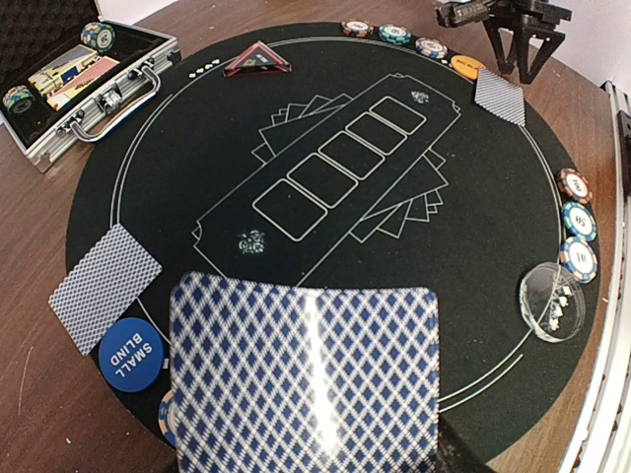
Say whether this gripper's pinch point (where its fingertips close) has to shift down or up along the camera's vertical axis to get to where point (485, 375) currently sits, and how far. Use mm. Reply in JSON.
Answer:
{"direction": "down", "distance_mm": 30}

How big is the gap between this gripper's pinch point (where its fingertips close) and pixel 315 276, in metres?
0.122

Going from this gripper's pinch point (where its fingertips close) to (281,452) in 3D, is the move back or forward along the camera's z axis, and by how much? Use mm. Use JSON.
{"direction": "back", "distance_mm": 34}

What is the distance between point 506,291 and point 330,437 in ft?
0.643

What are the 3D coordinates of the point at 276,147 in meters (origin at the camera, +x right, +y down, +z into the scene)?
(-0.039, -0.080, 0.259)

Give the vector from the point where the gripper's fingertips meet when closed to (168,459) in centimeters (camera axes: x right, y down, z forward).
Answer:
(-9.4, 7.4, 6.1)

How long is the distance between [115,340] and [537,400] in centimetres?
28.1

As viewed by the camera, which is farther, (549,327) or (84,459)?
(549,327)

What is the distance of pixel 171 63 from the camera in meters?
0.315

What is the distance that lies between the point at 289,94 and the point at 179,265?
0.620 ft

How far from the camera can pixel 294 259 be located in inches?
8.47

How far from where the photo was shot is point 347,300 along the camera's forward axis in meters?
0.071

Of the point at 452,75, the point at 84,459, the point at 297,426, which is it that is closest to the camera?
the point at 297,426

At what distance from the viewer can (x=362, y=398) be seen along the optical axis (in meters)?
0.066

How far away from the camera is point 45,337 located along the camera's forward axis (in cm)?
18.0

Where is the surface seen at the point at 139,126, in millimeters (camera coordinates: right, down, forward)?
(-177, -114, 270)

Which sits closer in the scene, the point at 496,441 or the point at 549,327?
the point at 496,441

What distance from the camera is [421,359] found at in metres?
0.070

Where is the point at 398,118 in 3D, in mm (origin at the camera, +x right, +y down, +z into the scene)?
(68, -116, 282)

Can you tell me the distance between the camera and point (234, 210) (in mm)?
230

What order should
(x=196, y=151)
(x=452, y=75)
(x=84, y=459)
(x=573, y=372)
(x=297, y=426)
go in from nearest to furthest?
1. (x=297, y=426)
2. (x=84, y=459)
3. (x=573, y=372)
4. (x=196, y=151)
5. (x=452, y=75)

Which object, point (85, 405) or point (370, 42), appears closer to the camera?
point (85, 405)

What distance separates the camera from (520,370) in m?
0.185

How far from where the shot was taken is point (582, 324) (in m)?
0.194

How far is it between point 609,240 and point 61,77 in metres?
0.636

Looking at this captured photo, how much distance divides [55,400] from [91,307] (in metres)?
0.074

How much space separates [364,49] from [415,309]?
0.359 metres
